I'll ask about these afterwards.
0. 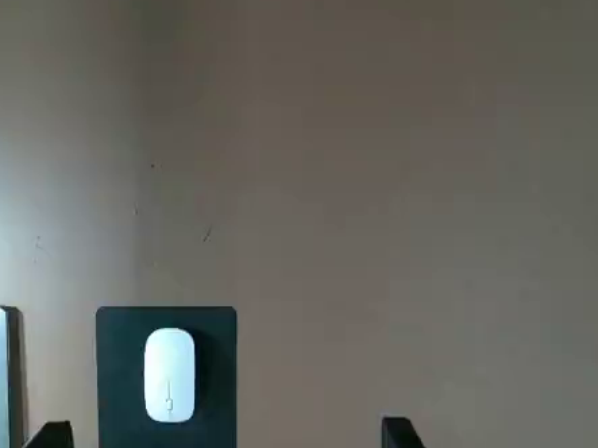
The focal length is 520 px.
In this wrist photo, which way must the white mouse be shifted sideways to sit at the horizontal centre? Right.
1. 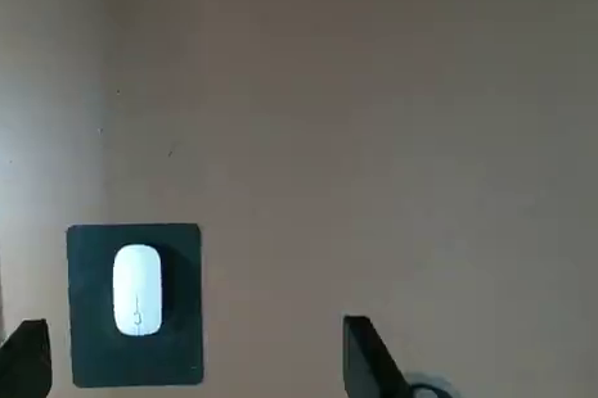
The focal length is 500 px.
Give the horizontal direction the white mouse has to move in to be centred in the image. Right.
